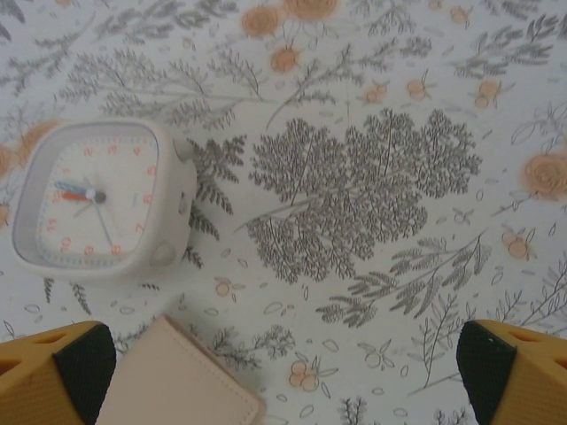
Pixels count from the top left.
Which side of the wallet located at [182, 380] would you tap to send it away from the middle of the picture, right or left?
right
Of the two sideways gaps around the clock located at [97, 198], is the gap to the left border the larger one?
no
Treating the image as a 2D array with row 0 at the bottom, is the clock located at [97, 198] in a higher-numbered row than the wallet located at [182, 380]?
yes
